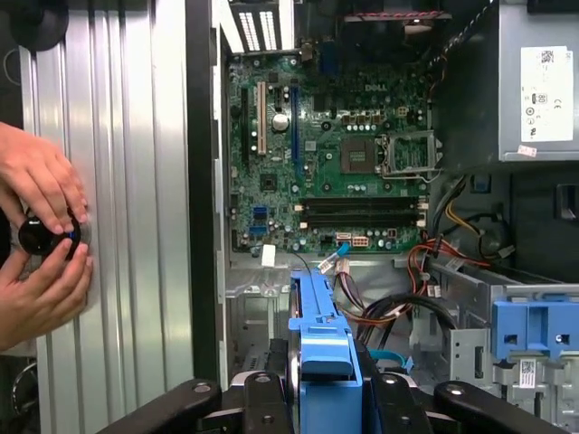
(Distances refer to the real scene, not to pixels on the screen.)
**Can you measure the point at (x=484, y=182) to the point at (x=213, y=51)? No need to be exact. Tell me briefly.**
It's about 14 inches.

**Can you measure the point at (x=62, y=167) to the point at (x=8, y=267)? No need to be exact. Tell me briefly.**
It's about 5 inches.

**Can you measure the point at (x=289, y=188) to the point at (x=49, y=326)? No need to be exact. Tell me briefly.**
It's about 14 inches.

**What's the z-distance of the point at (x=289, y=188) from the camera? No need to be exact. Tell me briefly.**
Somewhere near 18 inches.

**Please tell me the depth of the point at (x=119, y=296) as seen from the camera. No need to be exact. Tell me briefly.**
Roughly 19 inches.

**Which is at a greater distance from the camera, the point at (x=213, y=51) or the point at (x=62, y=167)? Tell me briefly.**
Farther: the point at (x=62, y=167)

**What distance separates the point at (x=484, y=182) from the camera? No need to be exact. Tell me briefly.**
Somewhere near 18 inches.

**Find the depth of the point at (x=8, y=267). No need to be exact. Tell me briefly.**
The camera is 17 inches from the point at (x=8, y=267).

